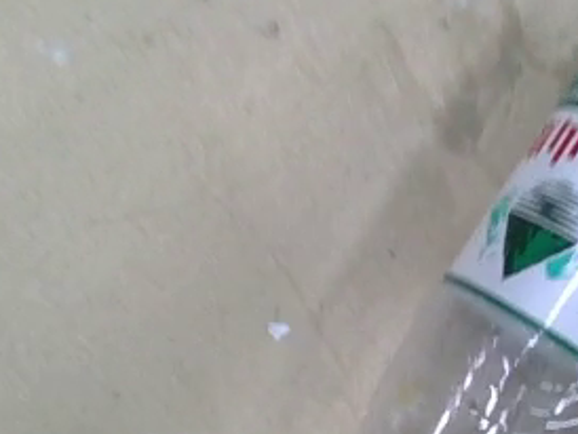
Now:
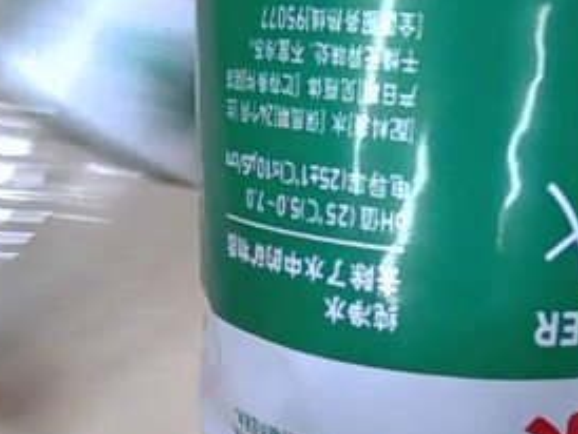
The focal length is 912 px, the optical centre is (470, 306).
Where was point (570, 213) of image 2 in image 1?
moved
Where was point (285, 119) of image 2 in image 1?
moved
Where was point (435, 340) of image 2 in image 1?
moved
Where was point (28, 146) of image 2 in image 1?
out of view
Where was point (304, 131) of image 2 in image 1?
moved
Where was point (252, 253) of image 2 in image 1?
moved
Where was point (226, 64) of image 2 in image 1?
moved
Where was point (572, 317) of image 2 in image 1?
moved
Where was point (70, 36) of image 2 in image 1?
out of view
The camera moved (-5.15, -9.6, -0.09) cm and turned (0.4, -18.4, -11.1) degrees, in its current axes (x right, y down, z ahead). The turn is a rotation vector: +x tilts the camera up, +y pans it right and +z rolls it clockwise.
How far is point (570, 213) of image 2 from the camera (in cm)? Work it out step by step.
Same point in image 1: it moved, so can't triangulate
Depth by eye: about 7.9 cm
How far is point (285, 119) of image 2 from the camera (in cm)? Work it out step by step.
Same point in image 1: it moved, so can't triangulate
Depth by eye: about 8.0 cm
